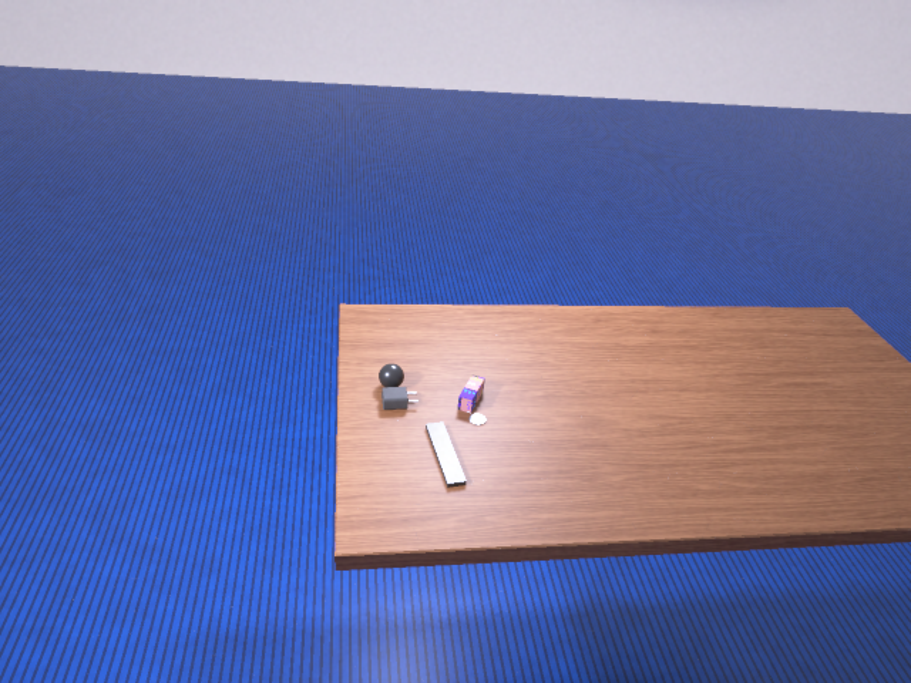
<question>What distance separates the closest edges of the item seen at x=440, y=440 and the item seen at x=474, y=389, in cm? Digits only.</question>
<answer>5</answer>
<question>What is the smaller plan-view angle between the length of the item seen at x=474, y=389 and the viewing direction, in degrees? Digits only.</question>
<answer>17</answer>
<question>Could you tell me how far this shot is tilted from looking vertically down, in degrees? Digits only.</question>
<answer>56</answer>
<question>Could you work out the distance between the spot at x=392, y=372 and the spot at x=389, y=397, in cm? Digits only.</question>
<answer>5</answer>
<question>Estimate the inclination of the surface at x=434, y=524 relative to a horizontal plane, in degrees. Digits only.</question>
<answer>0</answer>
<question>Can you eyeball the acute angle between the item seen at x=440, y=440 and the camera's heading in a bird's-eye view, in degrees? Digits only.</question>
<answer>19</answer>
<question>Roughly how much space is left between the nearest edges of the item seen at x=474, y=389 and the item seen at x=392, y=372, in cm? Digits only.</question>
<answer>9</answer>
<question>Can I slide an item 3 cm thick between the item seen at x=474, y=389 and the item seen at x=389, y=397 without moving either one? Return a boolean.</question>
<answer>True</answer>
